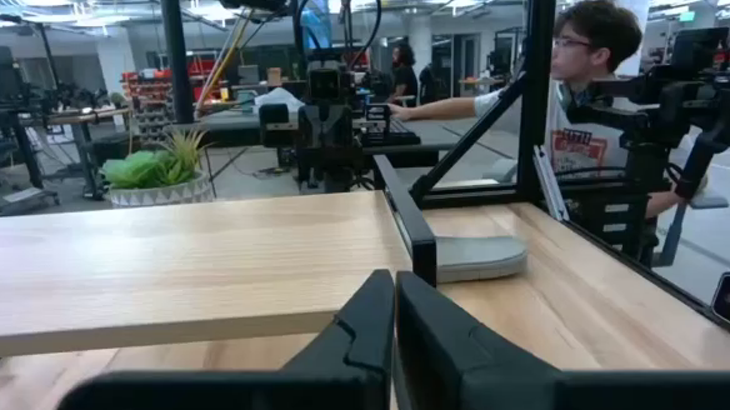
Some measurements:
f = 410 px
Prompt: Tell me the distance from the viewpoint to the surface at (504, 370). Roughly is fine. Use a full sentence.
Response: Along the camera's viewing axis, the surface at (504, 370) is 0.06 meters out.

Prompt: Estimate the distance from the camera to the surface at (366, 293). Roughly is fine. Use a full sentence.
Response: The estimated depth of the surface at (366, 293) from the camera is 0.09 meters.

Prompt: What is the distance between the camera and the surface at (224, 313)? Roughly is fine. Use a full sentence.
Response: From the viewpoint of this photo, the surface at (224, 313) is 0.20 meters away.

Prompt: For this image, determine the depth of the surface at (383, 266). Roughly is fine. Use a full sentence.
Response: The distance between the camera and the surface at (383, 266) comes out to 0.24 meters.

